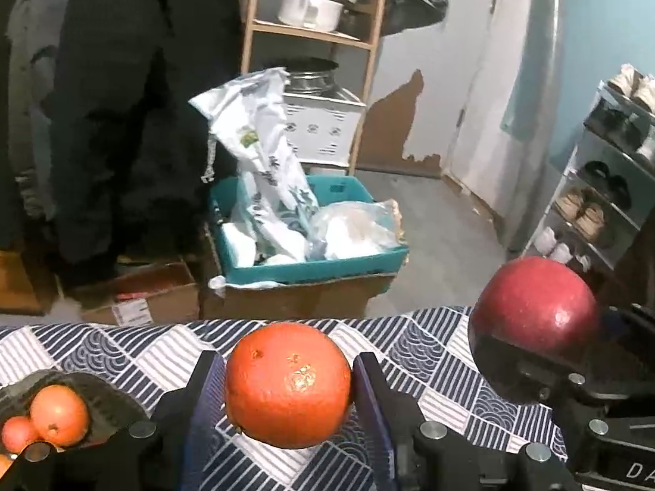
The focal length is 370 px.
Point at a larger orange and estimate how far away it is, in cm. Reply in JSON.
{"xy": [289, 375], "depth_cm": 10.7}
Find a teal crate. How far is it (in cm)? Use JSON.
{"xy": [332, 190], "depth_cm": 83.8}
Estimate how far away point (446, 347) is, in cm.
48.0
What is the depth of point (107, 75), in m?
0.431
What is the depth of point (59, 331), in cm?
38.6
